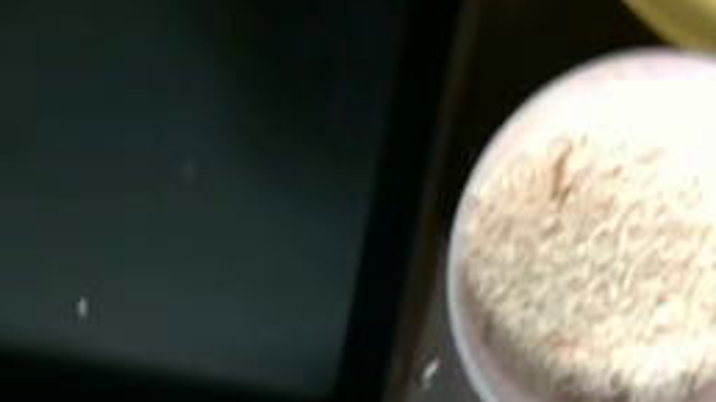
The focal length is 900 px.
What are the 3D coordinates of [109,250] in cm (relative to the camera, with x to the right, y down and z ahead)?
(-7.4, 1.5, 27.6)

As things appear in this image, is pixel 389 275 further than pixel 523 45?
No

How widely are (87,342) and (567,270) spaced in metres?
0.147

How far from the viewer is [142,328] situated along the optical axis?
0.277 meters

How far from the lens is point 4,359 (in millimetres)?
274

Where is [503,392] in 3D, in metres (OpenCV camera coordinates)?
(0.041, 0.054, 0.255)

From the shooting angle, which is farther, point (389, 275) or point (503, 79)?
point (503, 79)

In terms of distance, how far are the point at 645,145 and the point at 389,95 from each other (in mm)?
80

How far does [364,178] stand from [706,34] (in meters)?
0.118

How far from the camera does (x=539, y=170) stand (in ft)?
0.908

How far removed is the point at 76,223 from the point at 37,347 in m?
0.039

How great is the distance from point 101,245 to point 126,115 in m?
0.040

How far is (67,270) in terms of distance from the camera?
27.5 cm

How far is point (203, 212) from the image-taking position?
27.7cm

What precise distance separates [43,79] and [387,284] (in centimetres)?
11.9

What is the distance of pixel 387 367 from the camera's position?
0.808ft

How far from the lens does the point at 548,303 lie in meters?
0.273

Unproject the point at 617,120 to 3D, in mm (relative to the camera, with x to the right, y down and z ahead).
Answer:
(79, -25, 271)

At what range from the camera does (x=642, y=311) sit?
27.2 centimetres

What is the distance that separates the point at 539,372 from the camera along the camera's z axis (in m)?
0.268
